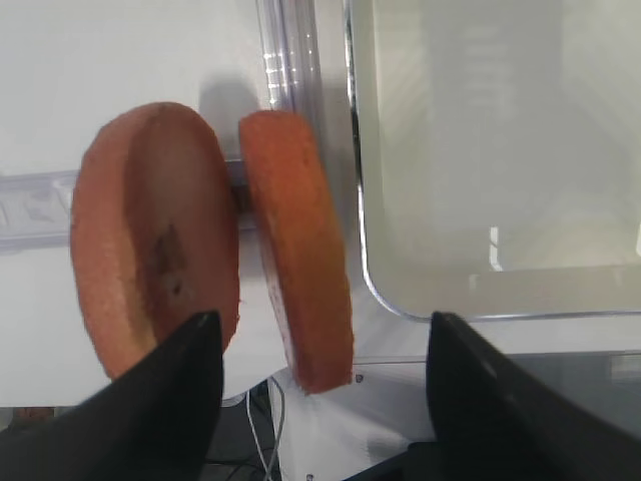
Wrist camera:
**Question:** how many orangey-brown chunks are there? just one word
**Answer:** two

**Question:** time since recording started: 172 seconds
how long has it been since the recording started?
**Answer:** 172 seconds

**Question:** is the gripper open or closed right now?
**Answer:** it's open, with a gap between the two dark fingers.

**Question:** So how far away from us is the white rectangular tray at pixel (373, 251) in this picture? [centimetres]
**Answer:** Somewhere near 22.0 cm.

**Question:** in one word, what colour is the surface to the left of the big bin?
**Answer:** white

